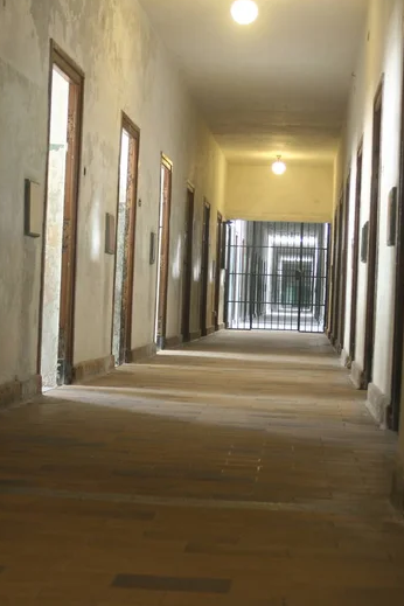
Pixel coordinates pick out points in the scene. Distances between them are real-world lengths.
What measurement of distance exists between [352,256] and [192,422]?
5970 millimetres

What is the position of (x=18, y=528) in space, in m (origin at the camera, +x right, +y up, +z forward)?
(-0.58, -0.71, 2.94)

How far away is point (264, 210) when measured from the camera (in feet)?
67.0

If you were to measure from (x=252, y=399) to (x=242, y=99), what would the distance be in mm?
8619

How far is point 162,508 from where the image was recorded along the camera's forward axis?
3315 mm

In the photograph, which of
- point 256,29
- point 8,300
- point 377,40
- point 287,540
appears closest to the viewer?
point 287,540

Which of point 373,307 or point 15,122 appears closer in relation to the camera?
point 15,122

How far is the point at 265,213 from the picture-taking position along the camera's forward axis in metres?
20.4

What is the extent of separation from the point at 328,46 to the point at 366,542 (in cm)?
905

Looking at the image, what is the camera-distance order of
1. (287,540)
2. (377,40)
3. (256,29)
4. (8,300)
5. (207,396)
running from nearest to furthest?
(287,540), (8,300), (207,396), (377,40), (256,29)

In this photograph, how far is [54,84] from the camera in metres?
7.94

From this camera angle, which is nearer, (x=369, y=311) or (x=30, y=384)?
(x=30, y=384)

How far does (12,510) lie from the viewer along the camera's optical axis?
3.17m

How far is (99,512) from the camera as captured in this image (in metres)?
3.22

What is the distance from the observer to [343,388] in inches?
314

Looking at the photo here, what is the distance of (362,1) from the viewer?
30.5 ft

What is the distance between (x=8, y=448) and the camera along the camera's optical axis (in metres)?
4.38

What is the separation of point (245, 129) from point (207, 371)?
857 centimetres

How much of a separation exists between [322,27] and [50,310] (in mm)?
4868

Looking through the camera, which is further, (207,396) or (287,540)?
(207,396)

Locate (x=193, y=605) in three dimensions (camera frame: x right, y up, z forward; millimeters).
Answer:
(-21, -736, 2270)

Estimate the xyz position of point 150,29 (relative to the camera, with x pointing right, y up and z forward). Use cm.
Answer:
(-58, 306, 1047)

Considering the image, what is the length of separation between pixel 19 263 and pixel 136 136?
14.0ft
